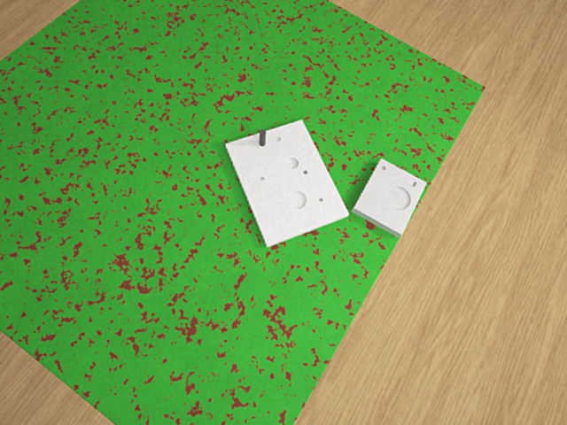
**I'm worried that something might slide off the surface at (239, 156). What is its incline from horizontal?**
0 deg

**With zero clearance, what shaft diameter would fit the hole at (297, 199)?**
0.03 m

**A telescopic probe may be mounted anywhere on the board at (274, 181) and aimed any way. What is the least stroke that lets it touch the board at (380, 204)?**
0.01 m

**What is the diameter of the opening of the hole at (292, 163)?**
0.02 m

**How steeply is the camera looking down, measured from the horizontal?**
69 deg

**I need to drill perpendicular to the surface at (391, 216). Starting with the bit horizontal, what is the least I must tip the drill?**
90 deg

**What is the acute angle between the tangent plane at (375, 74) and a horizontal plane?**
0 deg

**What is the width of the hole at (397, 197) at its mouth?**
0.04 m

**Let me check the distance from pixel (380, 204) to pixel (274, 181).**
0.16 m

